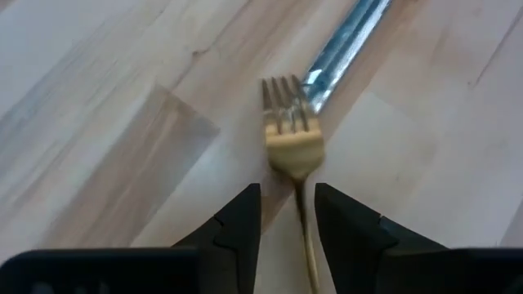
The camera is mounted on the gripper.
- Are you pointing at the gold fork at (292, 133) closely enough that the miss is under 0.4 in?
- No
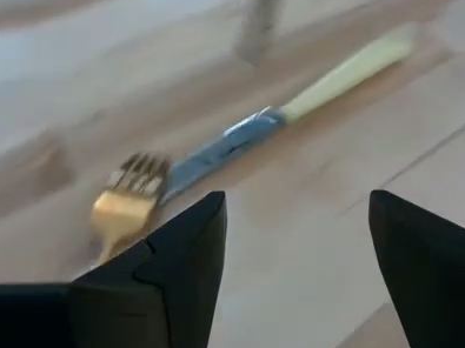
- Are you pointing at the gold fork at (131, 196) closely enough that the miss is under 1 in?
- No
